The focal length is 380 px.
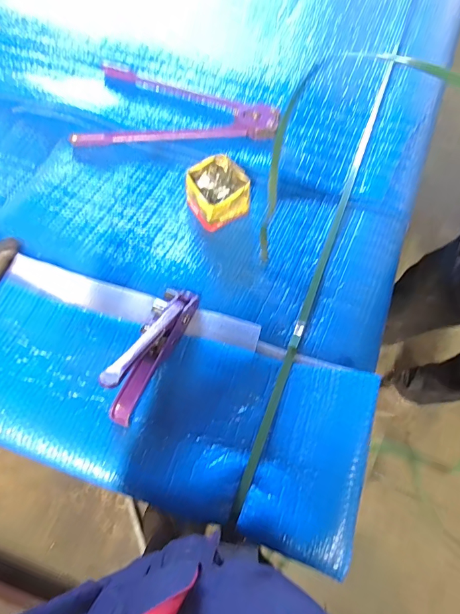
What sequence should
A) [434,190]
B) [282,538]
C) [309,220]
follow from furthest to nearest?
[434,190], [309,220], [282,538]

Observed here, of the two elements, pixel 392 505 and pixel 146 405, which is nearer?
pixel 146 405

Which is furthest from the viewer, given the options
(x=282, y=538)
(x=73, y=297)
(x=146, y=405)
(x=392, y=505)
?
(x=392, y=505)

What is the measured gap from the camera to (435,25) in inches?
43.17

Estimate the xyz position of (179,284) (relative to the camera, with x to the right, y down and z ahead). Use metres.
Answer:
(-0.098, -0.045, 0.747)

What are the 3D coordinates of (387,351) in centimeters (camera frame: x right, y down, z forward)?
(56.2, 15.7, 136.6)

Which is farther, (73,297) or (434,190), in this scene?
(434,190)

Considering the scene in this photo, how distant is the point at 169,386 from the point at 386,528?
942 millimetres

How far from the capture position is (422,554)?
1.104 metres

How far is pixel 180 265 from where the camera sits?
768mm

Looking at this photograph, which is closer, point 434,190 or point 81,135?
point 81,135

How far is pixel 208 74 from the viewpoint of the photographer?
98.4cm

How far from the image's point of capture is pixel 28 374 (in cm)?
65.6

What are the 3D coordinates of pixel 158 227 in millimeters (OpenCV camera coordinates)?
(-153, -169, 816)

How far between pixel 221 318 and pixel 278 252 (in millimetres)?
197

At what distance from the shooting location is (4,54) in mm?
976

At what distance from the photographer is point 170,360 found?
675mm

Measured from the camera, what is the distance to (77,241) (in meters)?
0.789

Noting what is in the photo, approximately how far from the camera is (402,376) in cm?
128.6

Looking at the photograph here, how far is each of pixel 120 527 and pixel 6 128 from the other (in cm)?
117.2

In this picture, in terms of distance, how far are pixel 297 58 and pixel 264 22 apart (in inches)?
6.66

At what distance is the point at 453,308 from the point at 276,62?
0.759 meters

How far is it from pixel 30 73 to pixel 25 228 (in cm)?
46.8
